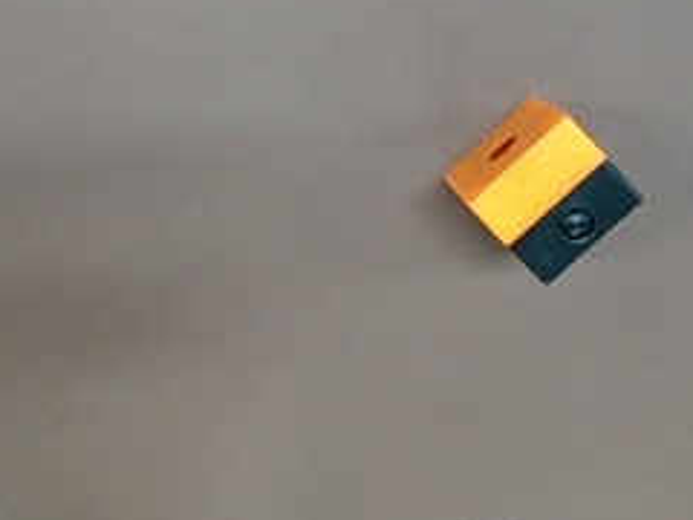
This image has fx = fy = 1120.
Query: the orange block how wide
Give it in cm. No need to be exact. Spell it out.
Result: seven centimetres
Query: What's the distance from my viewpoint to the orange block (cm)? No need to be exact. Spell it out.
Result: sixty centimetres
